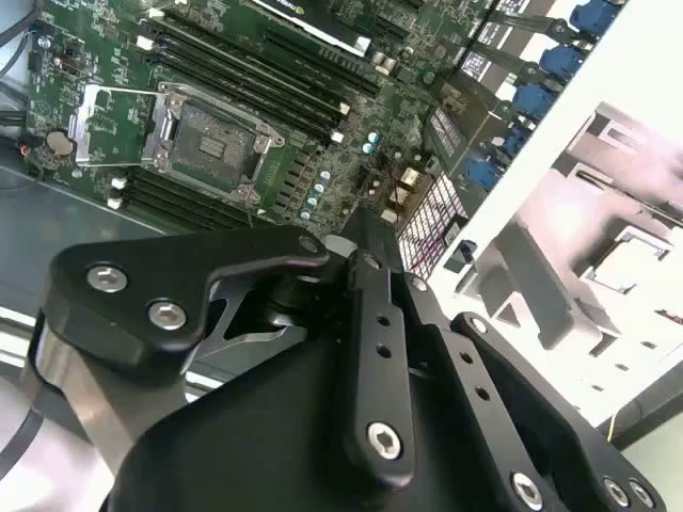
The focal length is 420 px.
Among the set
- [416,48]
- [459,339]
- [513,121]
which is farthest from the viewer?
[416,48]

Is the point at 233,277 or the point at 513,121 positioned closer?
the point at 233,277

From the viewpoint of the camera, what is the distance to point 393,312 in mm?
102

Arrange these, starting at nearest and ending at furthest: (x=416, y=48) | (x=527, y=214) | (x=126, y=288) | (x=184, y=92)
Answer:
(x=126, y=288) < (x=416, y=48) < (x=184, y=92) < (x=527, y=214)

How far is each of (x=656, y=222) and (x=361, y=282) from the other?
0.388 meters

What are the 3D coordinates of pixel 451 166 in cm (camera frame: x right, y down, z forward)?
(6.2, -4.8, 23.5)

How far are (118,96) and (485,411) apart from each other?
350 mm

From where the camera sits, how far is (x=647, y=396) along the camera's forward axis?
1.668 meters

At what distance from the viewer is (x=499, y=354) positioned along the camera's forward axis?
0.359 feet

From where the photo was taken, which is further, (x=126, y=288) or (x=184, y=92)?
(x=184, y=92)

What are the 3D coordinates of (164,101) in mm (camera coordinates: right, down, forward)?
(-133, -115, 318)

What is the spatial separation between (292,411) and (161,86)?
1.041 feet

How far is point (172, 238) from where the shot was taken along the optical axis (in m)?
0.093

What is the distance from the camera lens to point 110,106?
1.078 ft

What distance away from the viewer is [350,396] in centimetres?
7.1

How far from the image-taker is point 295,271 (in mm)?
109

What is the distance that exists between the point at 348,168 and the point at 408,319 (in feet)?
0.817

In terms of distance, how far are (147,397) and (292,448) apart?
0.026 m

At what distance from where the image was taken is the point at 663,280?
16.42 inches

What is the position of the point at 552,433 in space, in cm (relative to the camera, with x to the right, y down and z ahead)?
(4.7, 4.0, 9.3)

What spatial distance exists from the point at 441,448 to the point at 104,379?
0.060m

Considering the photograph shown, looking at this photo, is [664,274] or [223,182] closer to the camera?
[223,182]

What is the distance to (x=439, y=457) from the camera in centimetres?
7.4
